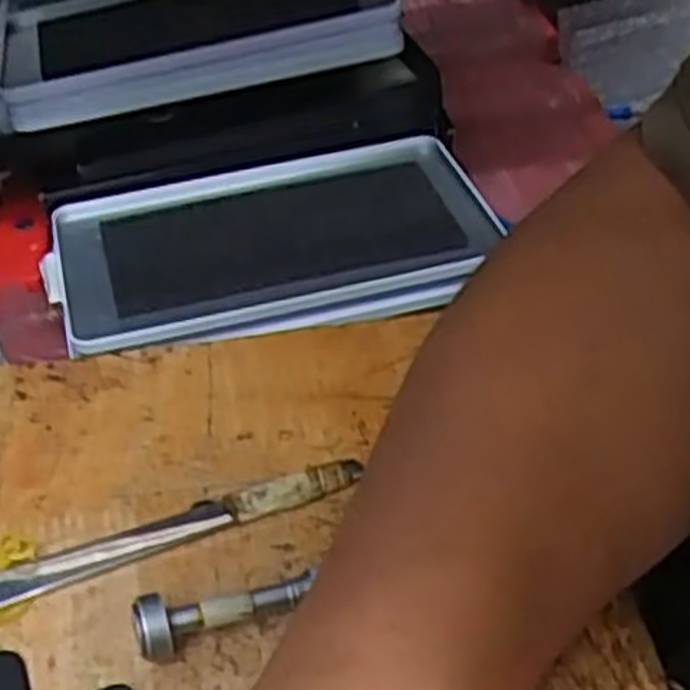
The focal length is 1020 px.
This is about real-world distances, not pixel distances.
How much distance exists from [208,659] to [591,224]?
166 millimetres

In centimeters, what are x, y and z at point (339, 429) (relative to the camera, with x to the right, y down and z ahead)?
(-0.2, 2.8, 33.9)

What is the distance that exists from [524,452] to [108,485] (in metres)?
0.14

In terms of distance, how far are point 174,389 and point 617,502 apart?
16.3 centimetres

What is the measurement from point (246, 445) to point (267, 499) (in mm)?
27

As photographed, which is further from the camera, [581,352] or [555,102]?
[555,102]

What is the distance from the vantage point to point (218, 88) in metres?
0.44

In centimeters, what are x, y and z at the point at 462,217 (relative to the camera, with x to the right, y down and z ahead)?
(5.0, -5.4, 43.5)

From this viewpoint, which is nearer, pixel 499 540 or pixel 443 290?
pixel 499 540

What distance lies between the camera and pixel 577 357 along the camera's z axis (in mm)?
265

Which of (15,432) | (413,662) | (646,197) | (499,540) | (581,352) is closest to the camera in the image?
(413,662)

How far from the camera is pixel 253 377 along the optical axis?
357mm

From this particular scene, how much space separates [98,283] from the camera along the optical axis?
41.0 centimetres

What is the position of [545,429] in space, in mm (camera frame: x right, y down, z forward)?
(48, 20, 246)

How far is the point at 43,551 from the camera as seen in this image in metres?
0.30

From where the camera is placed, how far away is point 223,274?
0.41 m

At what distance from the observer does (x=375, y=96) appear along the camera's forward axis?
0.47m

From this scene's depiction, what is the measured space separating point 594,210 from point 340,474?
112 mm

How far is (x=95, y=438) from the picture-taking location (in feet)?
1.11

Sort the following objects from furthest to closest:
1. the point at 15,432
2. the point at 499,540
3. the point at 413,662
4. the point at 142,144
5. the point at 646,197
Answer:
1. the point at 142,144
2. the point at 15,432
3. the point at 646,197
4. the point at 499,540
5. the point at 413,662

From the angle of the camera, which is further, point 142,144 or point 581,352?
point 142,144

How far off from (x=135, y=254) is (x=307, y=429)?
0.13 meters

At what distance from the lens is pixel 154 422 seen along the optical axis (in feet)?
1.12
